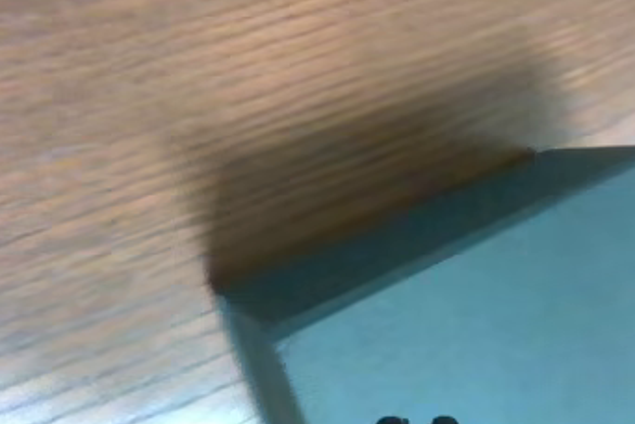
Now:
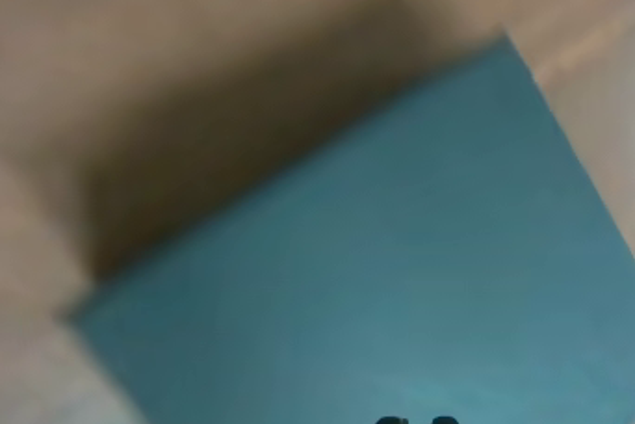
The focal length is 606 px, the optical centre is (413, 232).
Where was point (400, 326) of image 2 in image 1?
[535, 390]
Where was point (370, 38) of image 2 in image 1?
[501, 104]
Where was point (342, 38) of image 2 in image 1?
[479, 97]
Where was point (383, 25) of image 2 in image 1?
[513, 95]
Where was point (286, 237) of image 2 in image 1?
[470, 286]
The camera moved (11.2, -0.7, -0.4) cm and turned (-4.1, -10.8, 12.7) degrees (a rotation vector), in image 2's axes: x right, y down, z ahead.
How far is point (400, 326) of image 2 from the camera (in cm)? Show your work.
Same point in image 1: (535, 390)
Lens distortion: small
With the camera's turn undone = (535, 390) rotated by (4.1, 10.8, -12.7) degrees = (686, 308)
Disparity in x = 686 - 400 = 286 px
Pixels from centre = 686 - 413 = 273 px
Depth = (focal length · move right - pixels from centre · move ahead) / disparity = (606 · 11.2 - 273 · (-0.4)) / 286 = (6787.2 - (-109.2)) / 286 = 6896.4 / 286 = 24.1 cm
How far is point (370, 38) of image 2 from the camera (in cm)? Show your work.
Same point in image 1: (501, 104)
Lens distortion: small
With the camera's turn undone = (501, 104) rotated by (4.1, 10.8, -12.7) degrees = (586, 21)
Disparity in x = 586 - 370 = 216 px
Pixels from centre = 586 - 413 = 173 px
Depth = (focal length · move right - pixels from centre · move ahead) / disparity = (606 · 11.2 - 173 · (-0.4)) / 216 = (6787.2 - (-69.2)) / 216 = 6856.4 / 216 = 31.7 cm
